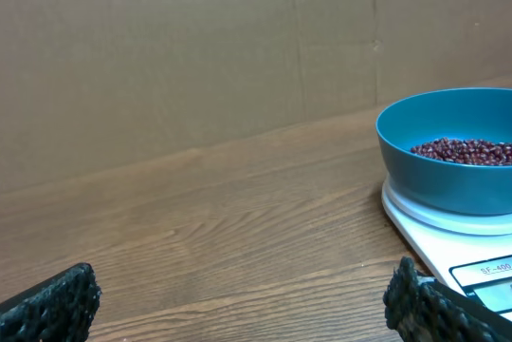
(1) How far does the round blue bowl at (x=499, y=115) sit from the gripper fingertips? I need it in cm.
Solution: 37.3 centimetres
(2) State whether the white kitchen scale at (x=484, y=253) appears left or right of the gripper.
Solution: right
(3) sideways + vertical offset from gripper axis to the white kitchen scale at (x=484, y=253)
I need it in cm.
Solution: right by 19.9 centimetres; down by 10.2 centimetres
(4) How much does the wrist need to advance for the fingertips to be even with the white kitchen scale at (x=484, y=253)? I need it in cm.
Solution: 13.0 centimetres
